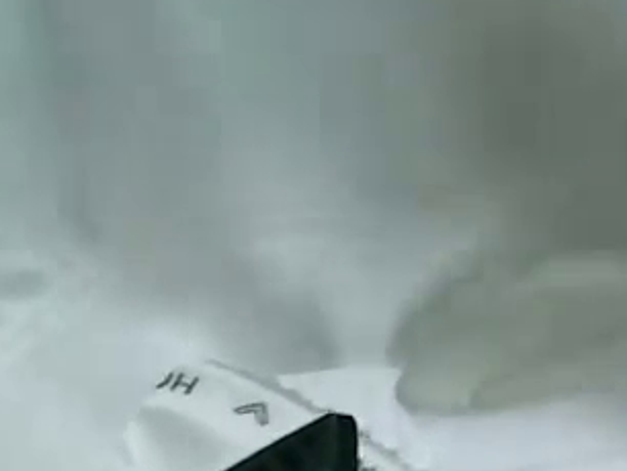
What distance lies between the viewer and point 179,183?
5.12 inches

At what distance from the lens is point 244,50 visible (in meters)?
0.121

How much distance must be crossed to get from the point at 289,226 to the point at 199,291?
1.8 cm

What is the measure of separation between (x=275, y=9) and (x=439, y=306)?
0.046 m

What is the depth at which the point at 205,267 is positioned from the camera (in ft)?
0.442

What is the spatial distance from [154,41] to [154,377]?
51 mm

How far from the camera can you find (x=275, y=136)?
0.125 meters

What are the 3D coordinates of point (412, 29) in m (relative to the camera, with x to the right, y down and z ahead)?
(0.012, -0.025, 0.117)

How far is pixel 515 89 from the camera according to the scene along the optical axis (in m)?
0.117

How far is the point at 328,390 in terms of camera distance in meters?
0.139

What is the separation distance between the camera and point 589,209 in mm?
122

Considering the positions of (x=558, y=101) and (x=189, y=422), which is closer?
(x=558, y=101)

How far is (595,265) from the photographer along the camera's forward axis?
0.411ft

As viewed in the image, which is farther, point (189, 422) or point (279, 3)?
point (189, 422)

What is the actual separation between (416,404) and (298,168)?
0.132ft

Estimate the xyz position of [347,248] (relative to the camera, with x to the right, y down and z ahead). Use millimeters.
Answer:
(5, 2, 130)

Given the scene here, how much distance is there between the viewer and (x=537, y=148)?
0.120 meters

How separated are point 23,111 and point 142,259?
0.082 feet

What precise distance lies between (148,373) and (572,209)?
0.223ft

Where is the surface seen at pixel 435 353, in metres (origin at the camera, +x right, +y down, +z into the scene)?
(0.018, 0.017, 0.134)
